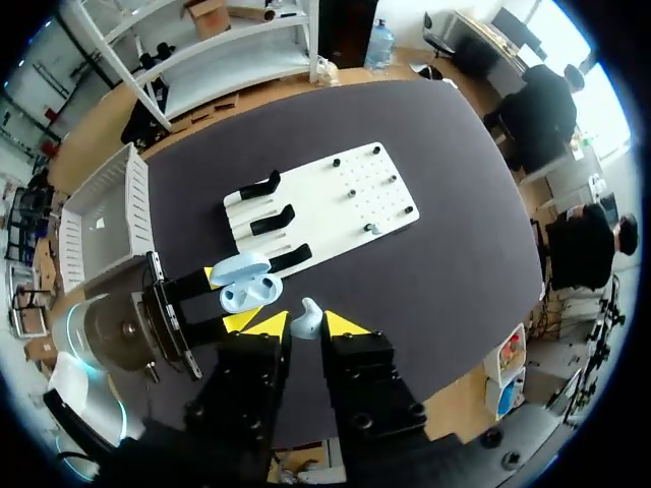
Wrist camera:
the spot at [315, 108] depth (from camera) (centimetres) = 37.7
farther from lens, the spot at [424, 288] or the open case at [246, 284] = spot at [424, 288]
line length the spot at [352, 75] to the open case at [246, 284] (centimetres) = 175.5
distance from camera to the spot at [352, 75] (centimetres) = 129.7
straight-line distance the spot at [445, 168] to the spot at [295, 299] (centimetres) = 37.5
